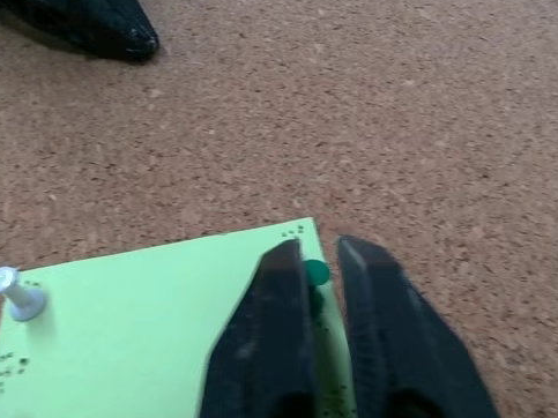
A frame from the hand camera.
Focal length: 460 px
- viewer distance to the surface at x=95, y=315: 0.103 metres
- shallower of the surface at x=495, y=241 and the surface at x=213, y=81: the surface at x=495, y=241
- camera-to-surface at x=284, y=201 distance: 0.123 metres
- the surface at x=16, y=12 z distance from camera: 0.159 metres
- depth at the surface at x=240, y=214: 0.120 metres
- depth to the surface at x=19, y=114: 0.144 metres
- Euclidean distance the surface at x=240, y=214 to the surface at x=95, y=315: 0.043 metres
